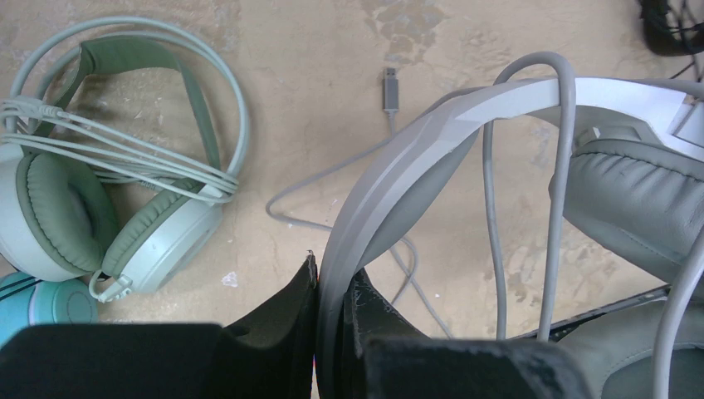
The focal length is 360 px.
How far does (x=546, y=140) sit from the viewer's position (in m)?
0.480

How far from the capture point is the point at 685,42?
49.3 centimetres

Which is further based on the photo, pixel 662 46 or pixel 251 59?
pixel 662 46

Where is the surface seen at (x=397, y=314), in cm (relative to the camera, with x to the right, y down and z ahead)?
(1.0, 2.8, 9.0)

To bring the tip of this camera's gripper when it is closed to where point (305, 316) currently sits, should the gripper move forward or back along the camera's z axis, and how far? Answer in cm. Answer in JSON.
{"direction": "back", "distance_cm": 5.6}

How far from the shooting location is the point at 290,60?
365 mm

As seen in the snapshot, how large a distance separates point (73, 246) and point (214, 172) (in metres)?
0.109

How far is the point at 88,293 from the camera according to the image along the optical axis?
1.039ft

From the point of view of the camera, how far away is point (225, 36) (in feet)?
1.127

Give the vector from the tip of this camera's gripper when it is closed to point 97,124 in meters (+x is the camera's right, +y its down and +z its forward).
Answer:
(-0.176, -0.080, 0.102)

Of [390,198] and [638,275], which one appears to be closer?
[390,198]

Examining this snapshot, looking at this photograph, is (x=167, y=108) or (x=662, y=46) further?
(x=662, y=46)

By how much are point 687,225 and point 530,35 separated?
0.423 metres

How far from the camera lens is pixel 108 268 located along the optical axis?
0.265 m

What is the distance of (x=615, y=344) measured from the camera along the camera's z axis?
16.5 centimetres

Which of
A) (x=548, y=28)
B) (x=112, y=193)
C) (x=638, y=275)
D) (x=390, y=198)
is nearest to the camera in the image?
(x=390, y=198)

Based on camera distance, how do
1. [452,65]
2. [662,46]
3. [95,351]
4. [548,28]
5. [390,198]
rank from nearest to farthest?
[95,351] → [390,198] → [452,65] → [548,28] → [662,46]

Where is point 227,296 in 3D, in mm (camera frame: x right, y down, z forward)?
(-138, 99, 378)

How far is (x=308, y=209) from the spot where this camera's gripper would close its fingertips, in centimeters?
24.9

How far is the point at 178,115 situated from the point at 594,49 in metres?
0.533

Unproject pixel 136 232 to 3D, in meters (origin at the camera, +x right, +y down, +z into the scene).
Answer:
(-0.160, 0.021, 0.257)

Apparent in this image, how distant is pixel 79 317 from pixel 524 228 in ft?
1.660

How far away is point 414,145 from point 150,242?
23.2 cm

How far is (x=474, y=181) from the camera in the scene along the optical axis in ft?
1.489

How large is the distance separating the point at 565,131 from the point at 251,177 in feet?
1.030

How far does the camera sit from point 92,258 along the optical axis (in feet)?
0.860

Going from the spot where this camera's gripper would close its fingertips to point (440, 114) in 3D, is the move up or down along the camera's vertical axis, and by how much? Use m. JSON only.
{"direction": "up", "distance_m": 0.052}
